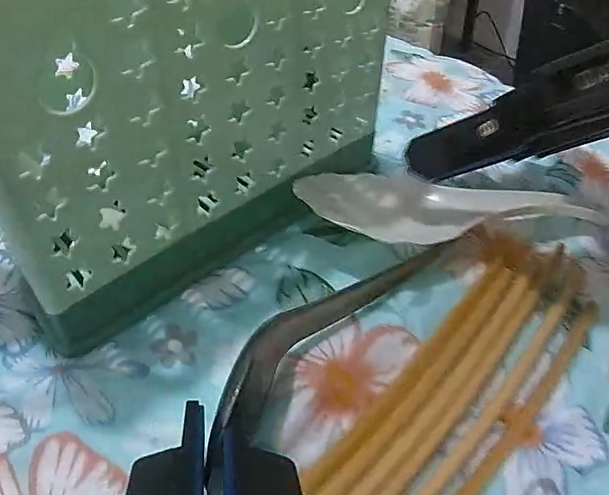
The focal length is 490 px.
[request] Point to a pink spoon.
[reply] Not in frame
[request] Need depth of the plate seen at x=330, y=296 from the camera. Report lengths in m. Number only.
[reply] No plate in view
[request] How far apart are the point at x=4, y=372 and the point at x=374, y=223 in real space, point to point in m? Number only.
[reply] 0.16
[request] Point to a translucent white plastic spoon.
[reply] x=380, y=199
